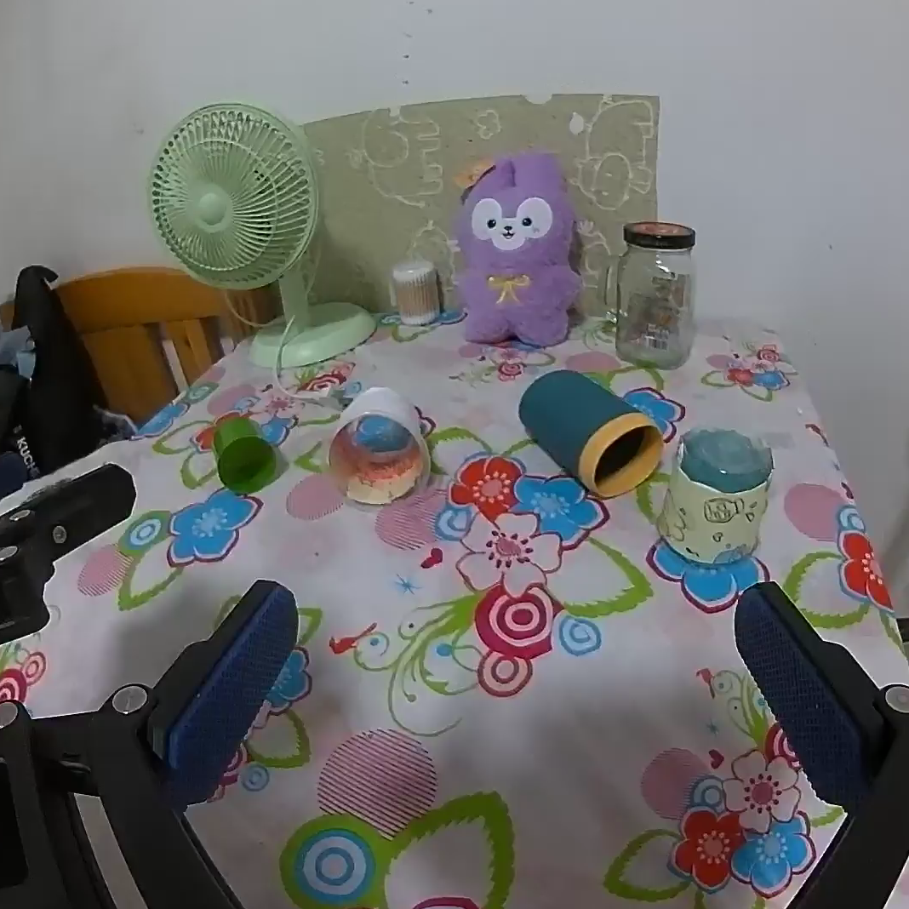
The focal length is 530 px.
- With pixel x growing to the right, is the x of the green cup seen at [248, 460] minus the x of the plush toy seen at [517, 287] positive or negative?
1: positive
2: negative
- 2
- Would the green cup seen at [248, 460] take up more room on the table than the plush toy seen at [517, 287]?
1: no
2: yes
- 1
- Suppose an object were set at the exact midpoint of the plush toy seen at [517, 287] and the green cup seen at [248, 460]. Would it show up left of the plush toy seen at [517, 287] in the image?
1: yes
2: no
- 1
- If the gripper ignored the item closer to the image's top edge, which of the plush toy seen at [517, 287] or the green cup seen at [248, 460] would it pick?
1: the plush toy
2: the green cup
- 2
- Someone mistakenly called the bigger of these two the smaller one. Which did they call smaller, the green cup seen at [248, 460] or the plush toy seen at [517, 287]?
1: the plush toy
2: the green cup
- 1
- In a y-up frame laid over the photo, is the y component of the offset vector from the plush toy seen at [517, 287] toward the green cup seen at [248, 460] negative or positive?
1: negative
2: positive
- 1
